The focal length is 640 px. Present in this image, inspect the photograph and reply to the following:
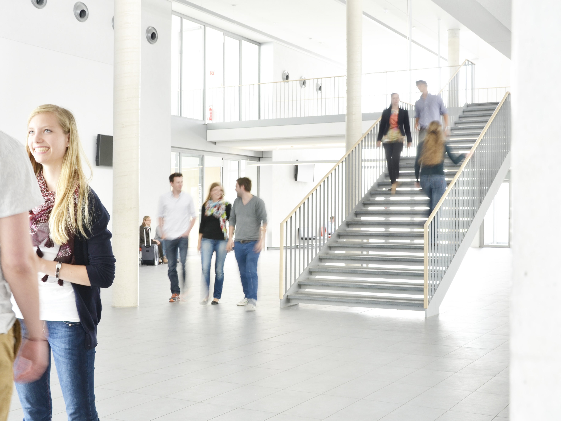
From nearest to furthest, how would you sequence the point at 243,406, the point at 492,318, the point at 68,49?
the point at 243,406 < the point at 492,318 < the point at 68,49

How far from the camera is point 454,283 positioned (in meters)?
11.7

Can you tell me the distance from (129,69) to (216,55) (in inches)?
516

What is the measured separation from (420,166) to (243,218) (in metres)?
2.99

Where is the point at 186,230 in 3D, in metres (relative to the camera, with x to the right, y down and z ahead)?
(-1.22, 0.26, 8.36)

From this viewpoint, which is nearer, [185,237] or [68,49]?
[185,237]

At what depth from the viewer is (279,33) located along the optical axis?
73.3ft

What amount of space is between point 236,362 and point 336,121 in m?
13.2

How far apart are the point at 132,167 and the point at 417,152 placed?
4269 millimetres

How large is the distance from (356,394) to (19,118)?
413 inches

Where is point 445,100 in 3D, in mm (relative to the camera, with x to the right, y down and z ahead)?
(3702, -2462, 14328)

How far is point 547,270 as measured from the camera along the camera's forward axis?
749 millimetres

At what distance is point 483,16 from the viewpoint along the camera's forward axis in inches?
415

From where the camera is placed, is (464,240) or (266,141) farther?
(266,141)

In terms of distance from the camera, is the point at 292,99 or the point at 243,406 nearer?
the point at 243,406

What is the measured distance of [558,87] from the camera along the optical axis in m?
0.74

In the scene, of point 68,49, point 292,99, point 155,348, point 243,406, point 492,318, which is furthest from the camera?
point 292,99

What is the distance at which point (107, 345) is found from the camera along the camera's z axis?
20.2 feet

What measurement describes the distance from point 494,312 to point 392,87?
62.2 ft

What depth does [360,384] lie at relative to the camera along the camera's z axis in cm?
471

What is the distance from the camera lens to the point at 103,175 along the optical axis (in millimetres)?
15032

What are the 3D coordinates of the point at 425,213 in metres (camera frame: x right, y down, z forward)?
(2.25, 0.05, 9.94)

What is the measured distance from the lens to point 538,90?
30.0 inches
